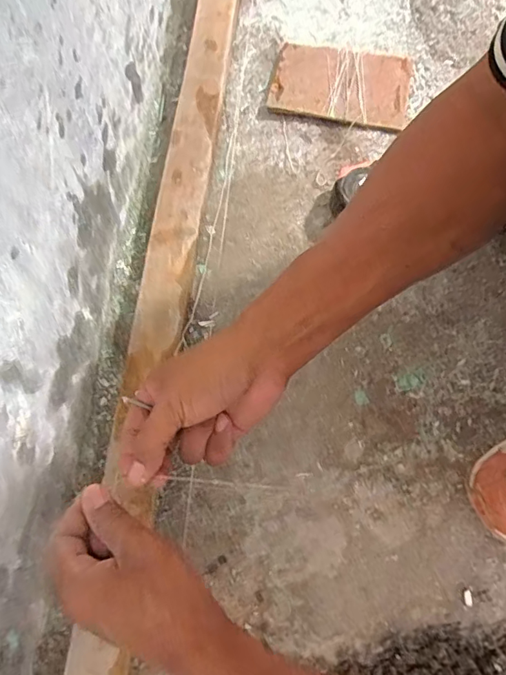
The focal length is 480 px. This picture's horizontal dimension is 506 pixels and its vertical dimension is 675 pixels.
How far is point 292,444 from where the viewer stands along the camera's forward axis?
493mm

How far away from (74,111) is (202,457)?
0.326 metres

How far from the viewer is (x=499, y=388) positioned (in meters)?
0.505

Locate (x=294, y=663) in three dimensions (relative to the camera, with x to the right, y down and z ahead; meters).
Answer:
(0.037, 0.292, 0.426)

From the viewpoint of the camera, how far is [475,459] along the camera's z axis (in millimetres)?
482

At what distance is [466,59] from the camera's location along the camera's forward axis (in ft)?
2.167

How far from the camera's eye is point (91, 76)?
1.490ft

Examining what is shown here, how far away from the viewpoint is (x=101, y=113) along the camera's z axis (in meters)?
0.481

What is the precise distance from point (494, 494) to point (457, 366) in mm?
142

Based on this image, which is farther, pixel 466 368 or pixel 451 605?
pixel 466 368

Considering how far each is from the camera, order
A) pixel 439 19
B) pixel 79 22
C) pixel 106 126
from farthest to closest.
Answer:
pixel 439 19
pixel 106 126
pixel 79 22

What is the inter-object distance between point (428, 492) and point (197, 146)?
472 millimetres

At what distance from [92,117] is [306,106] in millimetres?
292

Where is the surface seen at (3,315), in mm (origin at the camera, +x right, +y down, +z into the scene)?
(-181, -16, 345)

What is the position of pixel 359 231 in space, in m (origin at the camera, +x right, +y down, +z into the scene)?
(0.073, -0.072, 0.324)

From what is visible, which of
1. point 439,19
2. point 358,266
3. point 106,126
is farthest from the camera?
point 439,19

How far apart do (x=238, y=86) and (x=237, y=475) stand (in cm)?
51.7

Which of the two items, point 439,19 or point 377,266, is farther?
point 439,19

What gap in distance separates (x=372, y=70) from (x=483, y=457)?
515mm

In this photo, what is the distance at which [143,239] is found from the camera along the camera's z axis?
57.6cm

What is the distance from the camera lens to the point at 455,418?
0.496 m

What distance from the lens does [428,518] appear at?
46.7 cm

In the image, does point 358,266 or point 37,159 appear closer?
point 358,266
